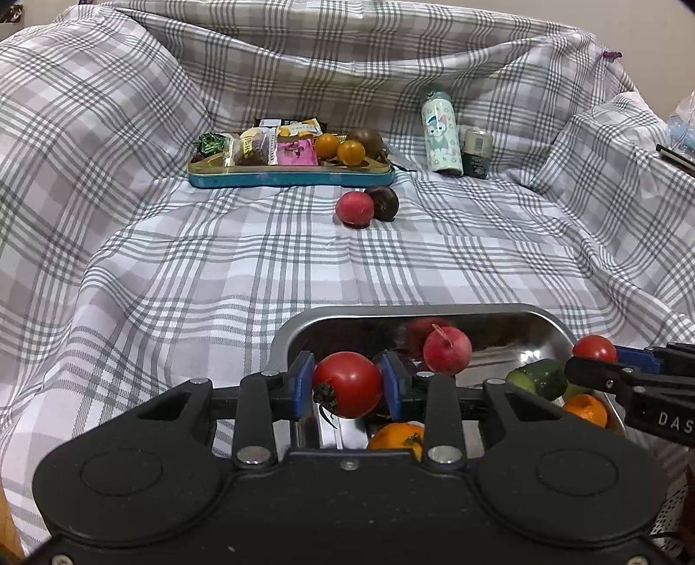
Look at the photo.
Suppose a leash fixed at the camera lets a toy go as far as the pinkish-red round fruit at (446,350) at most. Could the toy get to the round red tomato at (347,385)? yes
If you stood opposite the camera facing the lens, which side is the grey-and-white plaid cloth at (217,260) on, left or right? right
